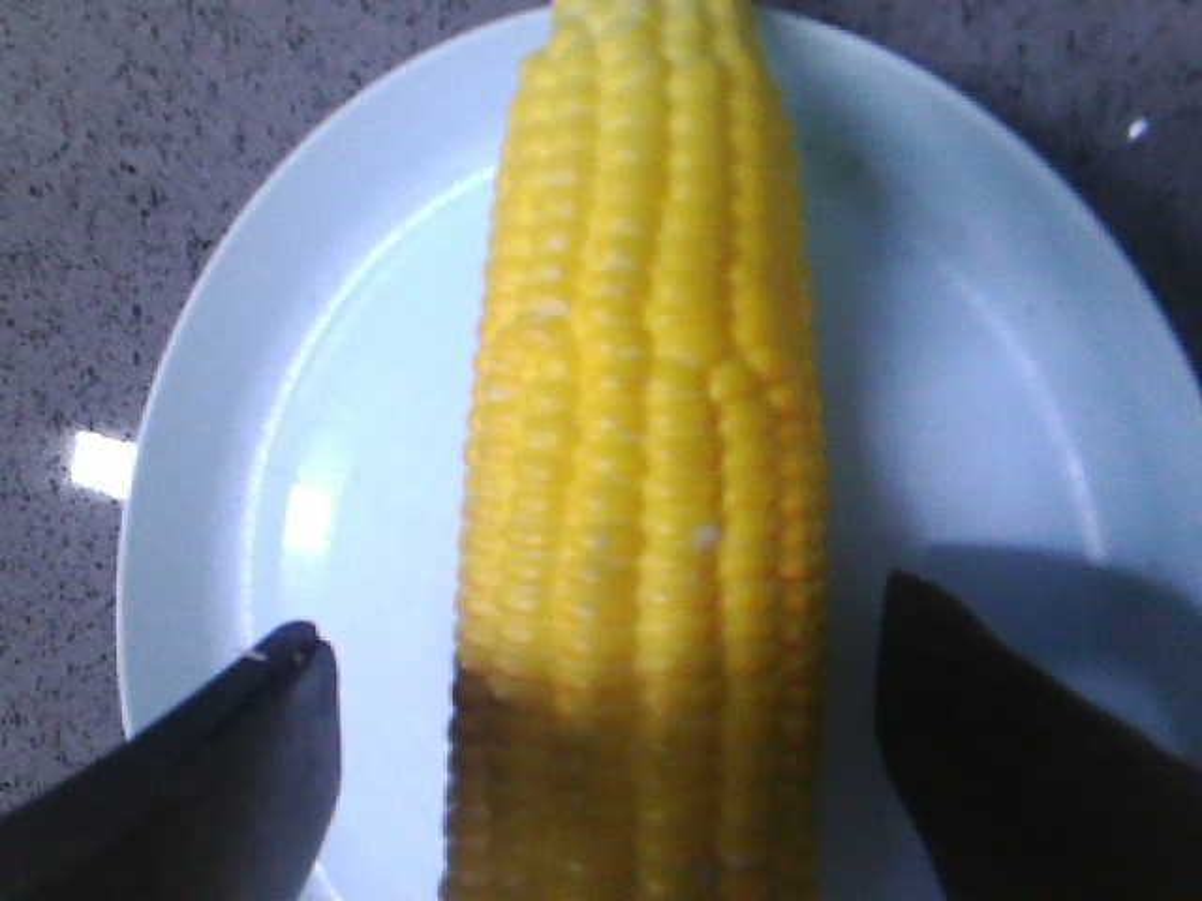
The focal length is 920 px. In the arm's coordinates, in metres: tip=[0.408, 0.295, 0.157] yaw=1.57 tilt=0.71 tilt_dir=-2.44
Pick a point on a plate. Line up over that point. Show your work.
Plate: pixel (1017, 412)
Where the gripper would land: (618, 682)
Offset right in the picture: about 0.046 m
Offset up in the picture: about 0.033 m
Picture right, in the arm's axes = (cos(yaw), sin(yaw)) = (cos(1.57), sin(1.57)) = (0.001, 1.000)
Picture up, in the arm's axes = (-sin(yaw), cos(yaw)) = (-1.000, 0.001)
Move = offset right * picture right + offset up * picture up = 0.046 * (0.001, 1.000) + 0.033 * (-1.000, 0.001) = (-0.033, 0.046) m
Target = tip + move = (0.408, 0.295) + (-0.033, 0.046) = (0.375, 0.341) m
Distance to move = sqrt((-0.033)^2 + 0.046^2) = 0.057 m
Lined up before moving (within 0.02 m)? 0.057 >= 0.02, so no
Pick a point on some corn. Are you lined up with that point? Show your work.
Corn: pixel (641, 633)
Where the gripper would land: (618, 682)
Offset right in the picture: about 0.011 m
Offset up in the picture: about 0.007 m
Picture right, in the arm's axes = (cos(yaw), sin(yaw)) = (cos(1.57), sin(1.57)) = (0.001, 1.000)
Picture up, in the arm's axes = (-sin(yaw), cos(yaw)) = (-1.000, 0.001)
Move = offset right * picture right + offset up * picture up = 0.011 * (0.001, 1.000) + 0.007 * (-1.000, 0.001) = (-0.007, 0.011) m
Target = tip + move = (0.408, 0.295) + (-0.007, 0.011) = (0.401, 0.306) m
Distance to move = sqrt((-0.007)^2 + 0.011^2) = 0.013 m
Lined up (within 0.02 m)? 0.013 < 0.02, so yes
